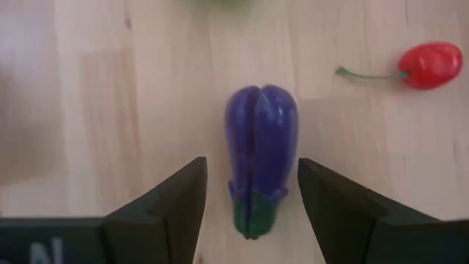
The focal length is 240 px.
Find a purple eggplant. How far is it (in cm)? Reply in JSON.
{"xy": [261, 139], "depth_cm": 10.5}
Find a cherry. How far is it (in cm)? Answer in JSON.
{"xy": [431, 64], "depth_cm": 11.4}
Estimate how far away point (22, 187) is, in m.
0.14
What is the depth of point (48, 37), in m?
0.15
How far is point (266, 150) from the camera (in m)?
0.11
